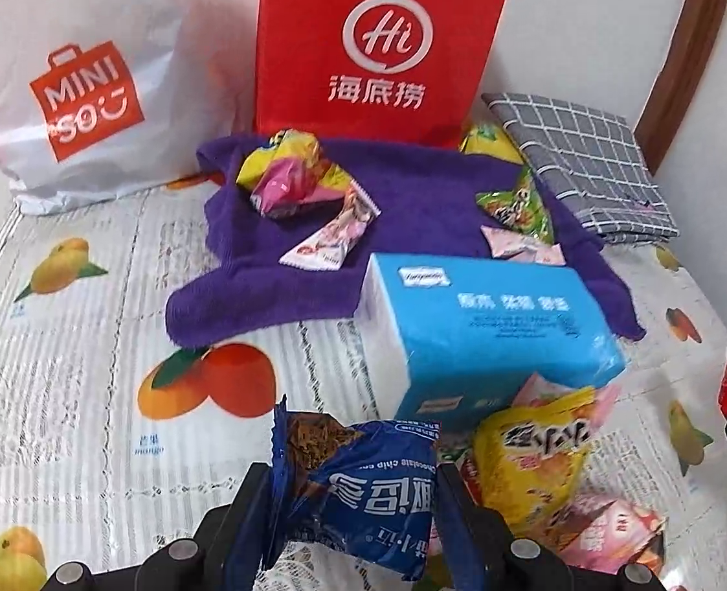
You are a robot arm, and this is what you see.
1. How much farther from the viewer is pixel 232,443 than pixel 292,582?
Just about 4.6cm.
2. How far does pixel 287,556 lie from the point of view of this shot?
It's about 15.3cm away.
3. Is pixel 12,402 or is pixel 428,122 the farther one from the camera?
It's pixel 428,122.
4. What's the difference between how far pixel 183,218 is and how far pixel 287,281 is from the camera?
Roughly 7.9cm.
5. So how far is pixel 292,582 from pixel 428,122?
That's roughly 42.2cm.
